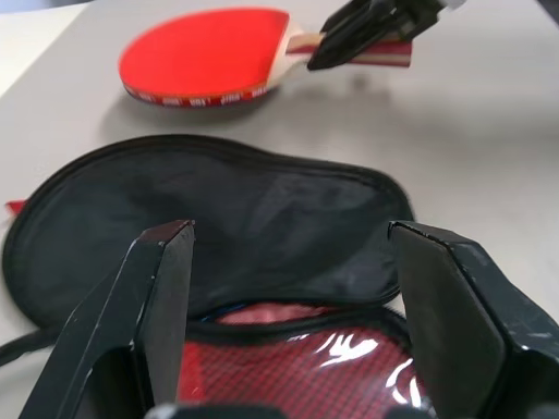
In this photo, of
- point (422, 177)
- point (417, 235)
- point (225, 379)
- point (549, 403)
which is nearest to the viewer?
point (549, 403)

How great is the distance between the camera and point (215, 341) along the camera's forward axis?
0.716 ft

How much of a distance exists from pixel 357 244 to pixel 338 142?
10.1 cm

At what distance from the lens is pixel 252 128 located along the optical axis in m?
0.35

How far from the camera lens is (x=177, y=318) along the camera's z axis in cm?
7.7

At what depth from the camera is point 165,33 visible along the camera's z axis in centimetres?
45.3

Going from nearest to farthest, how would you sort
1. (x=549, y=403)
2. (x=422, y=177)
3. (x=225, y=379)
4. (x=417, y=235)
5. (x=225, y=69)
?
(x=549, y=403) < (x=417, y=235) < (x=225, y=379) < (x=422, y=177) < (x=225, y=69)

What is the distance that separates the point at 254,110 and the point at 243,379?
0.764 feet

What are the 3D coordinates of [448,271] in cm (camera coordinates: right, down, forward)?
(2.9, 1.1, 7.6)

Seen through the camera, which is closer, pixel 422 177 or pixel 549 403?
pixel 549 403

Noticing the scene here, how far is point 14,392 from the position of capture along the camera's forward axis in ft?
0.72

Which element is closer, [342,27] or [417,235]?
[417,235]

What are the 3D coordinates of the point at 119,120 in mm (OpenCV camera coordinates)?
(-150, -84, 394)

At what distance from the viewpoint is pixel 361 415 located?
19.4cm

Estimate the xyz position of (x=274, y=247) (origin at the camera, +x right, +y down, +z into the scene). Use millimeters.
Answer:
(-4, 23, 260)

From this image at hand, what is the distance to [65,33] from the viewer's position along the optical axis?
597mm

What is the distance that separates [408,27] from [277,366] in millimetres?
240

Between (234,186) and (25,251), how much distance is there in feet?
0.49

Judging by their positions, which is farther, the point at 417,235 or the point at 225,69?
the point at 225,69

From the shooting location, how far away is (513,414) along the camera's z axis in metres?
0.06

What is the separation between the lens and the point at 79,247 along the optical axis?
28.2 cm

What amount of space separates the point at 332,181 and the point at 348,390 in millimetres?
135

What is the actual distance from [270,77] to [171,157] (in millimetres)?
102
